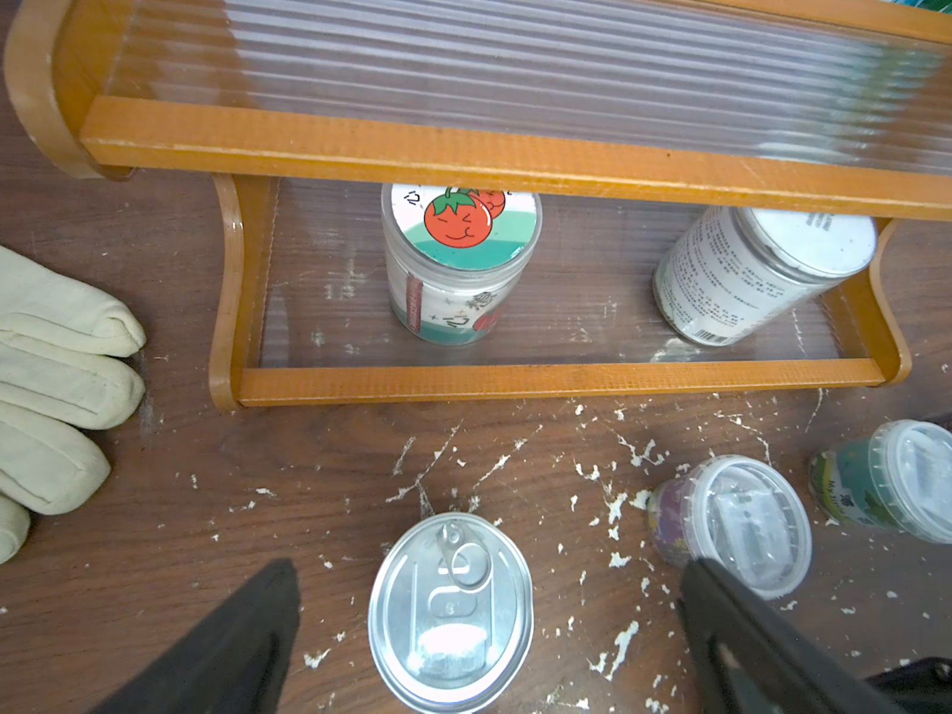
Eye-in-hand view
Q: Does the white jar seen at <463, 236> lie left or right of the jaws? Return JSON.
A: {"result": "left"}
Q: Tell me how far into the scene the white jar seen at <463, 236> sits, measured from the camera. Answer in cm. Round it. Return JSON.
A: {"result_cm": 20}
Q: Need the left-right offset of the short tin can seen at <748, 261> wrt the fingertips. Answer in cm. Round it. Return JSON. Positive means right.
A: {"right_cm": 15}
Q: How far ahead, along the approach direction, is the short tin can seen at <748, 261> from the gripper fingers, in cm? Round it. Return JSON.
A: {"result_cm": 17}
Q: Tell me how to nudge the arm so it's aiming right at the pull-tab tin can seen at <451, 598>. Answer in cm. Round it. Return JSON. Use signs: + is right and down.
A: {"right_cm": -2, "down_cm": 9}
